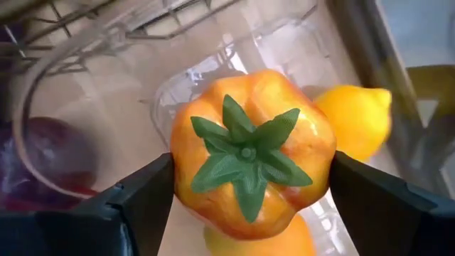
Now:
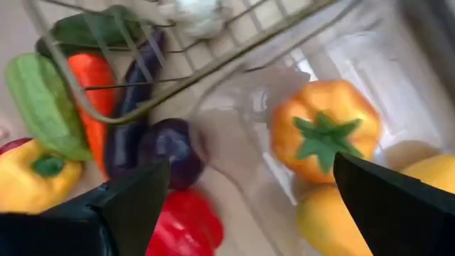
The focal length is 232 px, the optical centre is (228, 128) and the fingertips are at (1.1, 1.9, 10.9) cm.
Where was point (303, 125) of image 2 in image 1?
[209, 130]
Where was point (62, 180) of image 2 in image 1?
out of view
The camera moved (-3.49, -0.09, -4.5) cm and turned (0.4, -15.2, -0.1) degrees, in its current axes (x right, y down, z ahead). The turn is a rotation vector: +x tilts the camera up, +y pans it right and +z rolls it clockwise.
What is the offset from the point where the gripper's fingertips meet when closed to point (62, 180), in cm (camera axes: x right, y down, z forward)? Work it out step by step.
In image 1: out of view, so can't triangulate
Estimated depth ≈ 24.4 cm
Right of the camera ≈ -17.7 cm
Down from the camera ≈ 5.6 cm
Offset = (right, down, depth) - fingertips = (-17.7, 5.6, 24.4) - (1.1, 1.9, 10.9) = (-18.8, 3.7, 13.5) cm
Between the fingers? no
